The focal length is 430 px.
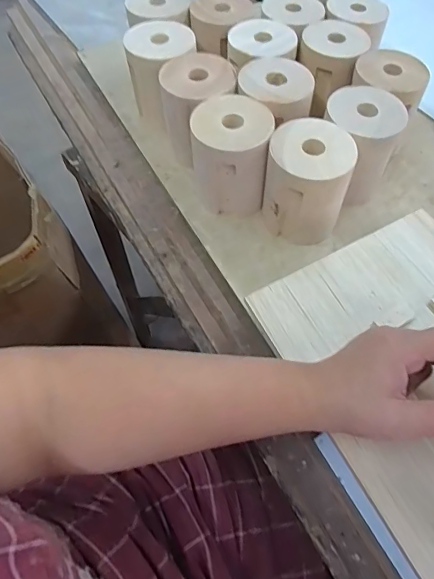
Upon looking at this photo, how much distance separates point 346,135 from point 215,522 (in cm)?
36.3

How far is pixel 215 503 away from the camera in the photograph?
0.411 metres

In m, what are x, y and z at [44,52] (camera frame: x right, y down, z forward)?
(-0.271, -0.377, 0.654)

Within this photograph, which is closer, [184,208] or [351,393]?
[351,393]

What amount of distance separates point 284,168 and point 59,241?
0.324 meters

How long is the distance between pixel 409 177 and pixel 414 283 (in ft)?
0.535

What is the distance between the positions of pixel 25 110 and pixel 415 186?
154.7cm

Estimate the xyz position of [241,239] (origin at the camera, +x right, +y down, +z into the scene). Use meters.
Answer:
(0.027, -0.055, 0.442)

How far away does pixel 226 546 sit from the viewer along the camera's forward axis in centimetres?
40.2

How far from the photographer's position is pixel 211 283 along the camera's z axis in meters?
0.433

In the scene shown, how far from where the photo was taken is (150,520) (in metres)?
0.392

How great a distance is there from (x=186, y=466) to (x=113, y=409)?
16.3 cm

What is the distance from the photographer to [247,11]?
478mm

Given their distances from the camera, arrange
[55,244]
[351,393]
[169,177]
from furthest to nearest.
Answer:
[55,244] → [169,177] → [351,393]

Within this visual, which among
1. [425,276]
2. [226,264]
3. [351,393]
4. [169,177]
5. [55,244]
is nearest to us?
[351,393]

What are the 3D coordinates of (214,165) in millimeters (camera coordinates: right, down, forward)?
(-2, -119, 392)

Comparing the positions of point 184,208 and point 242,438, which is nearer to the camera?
point 242,438

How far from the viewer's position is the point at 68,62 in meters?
0.613

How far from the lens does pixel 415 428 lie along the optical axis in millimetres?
270

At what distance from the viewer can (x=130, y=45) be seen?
0.445 metres

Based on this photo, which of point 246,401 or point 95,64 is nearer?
point 246,401

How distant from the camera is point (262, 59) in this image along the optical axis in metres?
0.431

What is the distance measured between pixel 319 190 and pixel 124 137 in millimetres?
285
